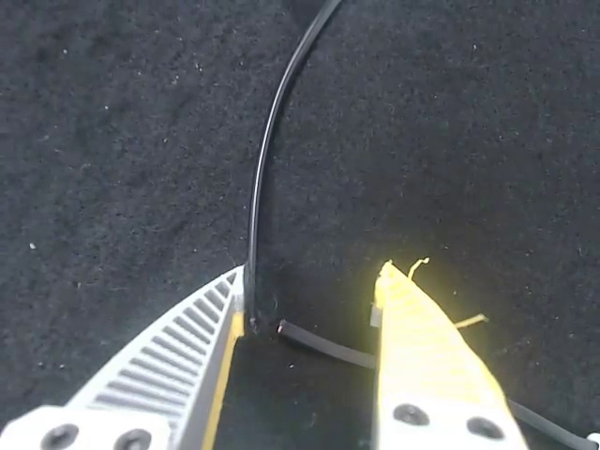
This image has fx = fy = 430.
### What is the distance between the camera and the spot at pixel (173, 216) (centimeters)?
14.2 centimeters

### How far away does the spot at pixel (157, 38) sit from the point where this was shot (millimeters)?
146 millimeters

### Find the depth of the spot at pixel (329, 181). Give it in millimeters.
155 millimeters

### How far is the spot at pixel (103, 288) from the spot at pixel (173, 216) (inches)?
1.2 inches

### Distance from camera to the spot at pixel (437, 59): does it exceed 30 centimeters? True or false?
False

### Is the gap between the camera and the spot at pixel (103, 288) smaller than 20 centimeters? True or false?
True

